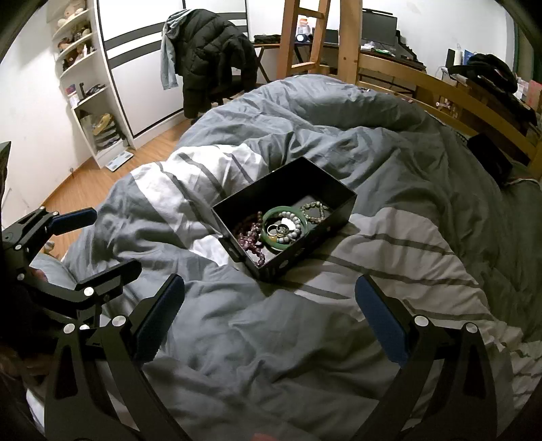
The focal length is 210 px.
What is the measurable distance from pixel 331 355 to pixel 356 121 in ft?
1.661

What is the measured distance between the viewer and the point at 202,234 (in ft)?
1.005

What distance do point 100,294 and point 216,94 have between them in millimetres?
1553

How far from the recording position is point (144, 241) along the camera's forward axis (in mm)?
243

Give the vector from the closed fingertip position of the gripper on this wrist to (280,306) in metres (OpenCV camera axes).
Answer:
(0.011, 0.064, 0.101)

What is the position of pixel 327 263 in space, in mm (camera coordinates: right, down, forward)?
(79, 61, 281)

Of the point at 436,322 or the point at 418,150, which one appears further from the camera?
the point at 418,150

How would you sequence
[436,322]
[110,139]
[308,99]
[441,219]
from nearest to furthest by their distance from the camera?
[436,322], [441,219], [308,99], [110,139]

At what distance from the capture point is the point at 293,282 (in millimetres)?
275

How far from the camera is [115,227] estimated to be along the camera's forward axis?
0.733ft

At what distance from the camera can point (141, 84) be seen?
135.8 centimetres

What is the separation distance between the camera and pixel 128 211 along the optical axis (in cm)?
24.0

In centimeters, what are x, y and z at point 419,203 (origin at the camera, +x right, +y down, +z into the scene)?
(24.4, -2.7, 28.2)

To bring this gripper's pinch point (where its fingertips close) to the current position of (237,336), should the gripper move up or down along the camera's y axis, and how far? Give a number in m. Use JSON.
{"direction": "down", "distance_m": 0.086}

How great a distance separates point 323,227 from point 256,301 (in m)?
0.128

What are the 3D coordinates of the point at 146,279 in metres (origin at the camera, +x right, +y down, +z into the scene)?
(-0.154, 0.073, 0.219)

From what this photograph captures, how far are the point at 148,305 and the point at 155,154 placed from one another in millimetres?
1837

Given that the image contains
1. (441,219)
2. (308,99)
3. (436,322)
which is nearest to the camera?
(436,322)

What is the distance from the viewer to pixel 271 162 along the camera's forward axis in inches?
14.76

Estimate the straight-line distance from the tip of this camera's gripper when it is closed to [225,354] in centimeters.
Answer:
11.7

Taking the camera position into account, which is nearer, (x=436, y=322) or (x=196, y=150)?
(x=436, y=322)

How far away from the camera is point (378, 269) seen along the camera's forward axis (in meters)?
0.267

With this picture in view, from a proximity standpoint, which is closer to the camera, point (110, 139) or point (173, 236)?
point (173, 236)

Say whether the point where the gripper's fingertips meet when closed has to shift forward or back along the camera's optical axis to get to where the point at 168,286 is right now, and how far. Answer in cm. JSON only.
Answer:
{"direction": "back", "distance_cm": 3.6}

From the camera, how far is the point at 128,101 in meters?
1.350

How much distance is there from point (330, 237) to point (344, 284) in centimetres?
7.4

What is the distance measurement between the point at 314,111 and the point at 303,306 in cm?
46.4
